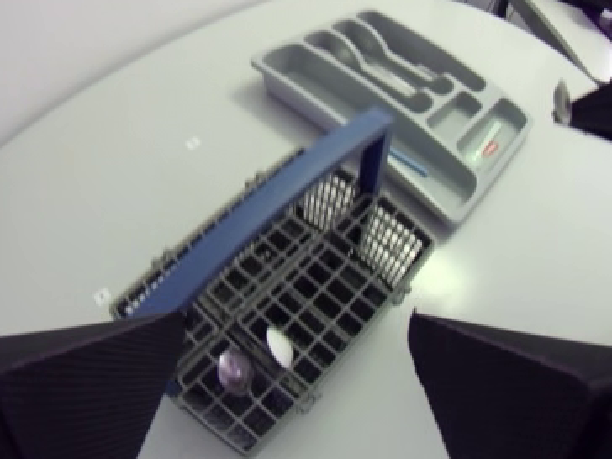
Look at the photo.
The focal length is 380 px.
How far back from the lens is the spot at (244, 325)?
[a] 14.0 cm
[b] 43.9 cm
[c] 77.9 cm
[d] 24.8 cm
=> d
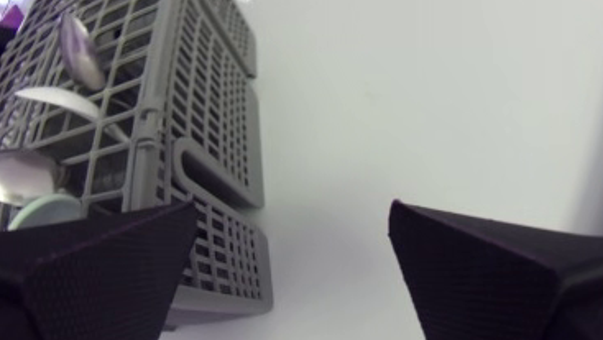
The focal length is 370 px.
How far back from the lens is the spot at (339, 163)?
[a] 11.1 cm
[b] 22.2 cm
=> b
